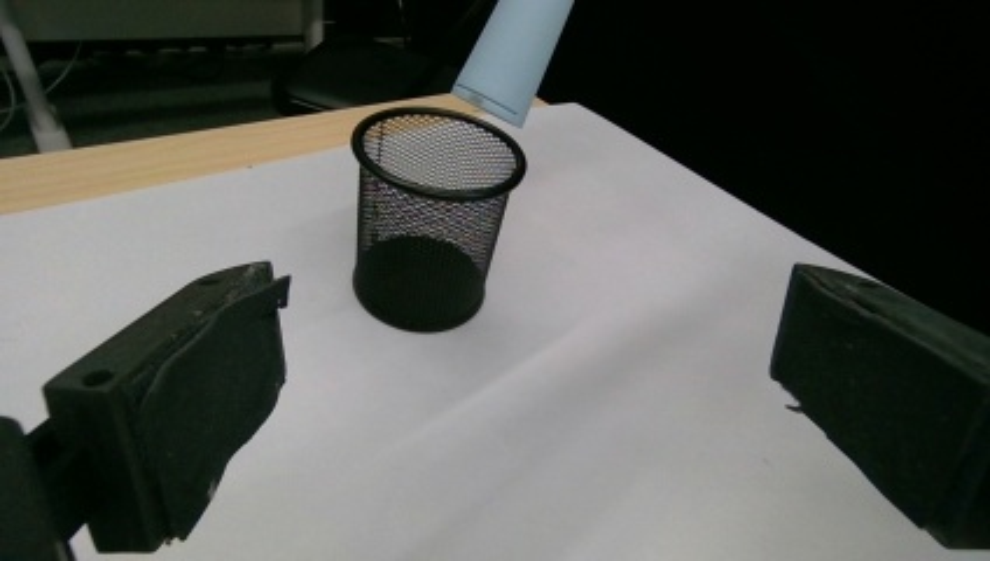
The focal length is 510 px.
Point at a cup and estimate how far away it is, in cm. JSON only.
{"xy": [442, 162], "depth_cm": 31.2}
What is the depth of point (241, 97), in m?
1.707
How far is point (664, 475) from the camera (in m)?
0.263
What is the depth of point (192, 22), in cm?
142.9
